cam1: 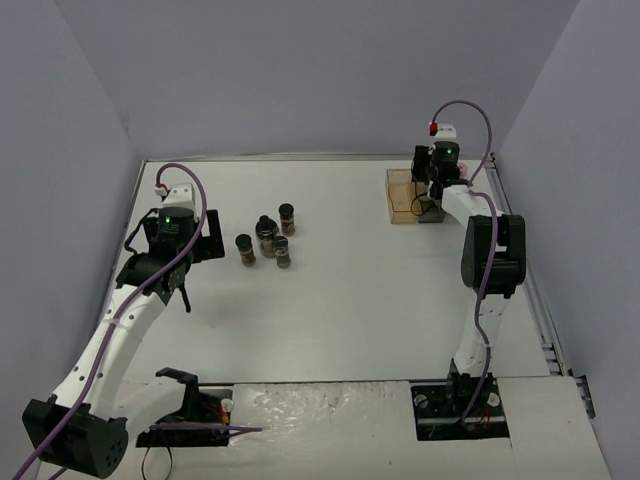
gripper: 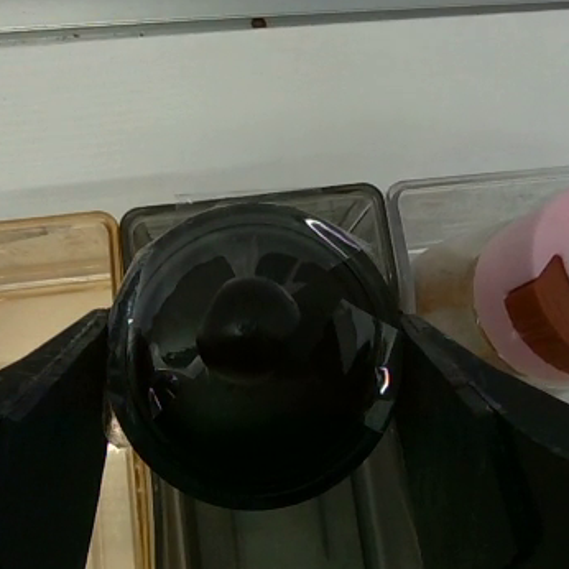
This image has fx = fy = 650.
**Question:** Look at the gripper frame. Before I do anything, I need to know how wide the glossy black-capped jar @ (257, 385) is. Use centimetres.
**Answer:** 5.9

